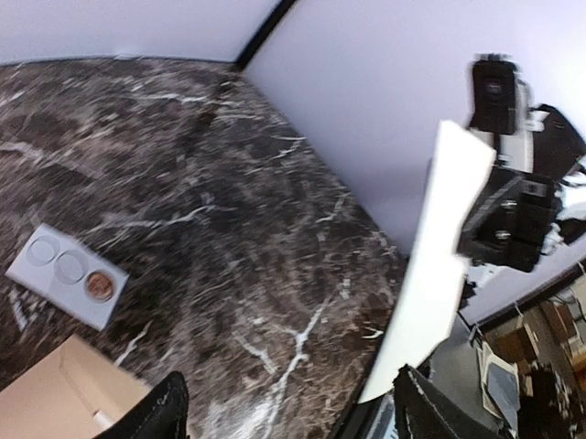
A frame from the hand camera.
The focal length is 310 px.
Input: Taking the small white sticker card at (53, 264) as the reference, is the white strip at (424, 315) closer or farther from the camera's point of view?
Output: closer
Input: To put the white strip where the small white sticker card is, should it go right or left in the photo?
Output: left
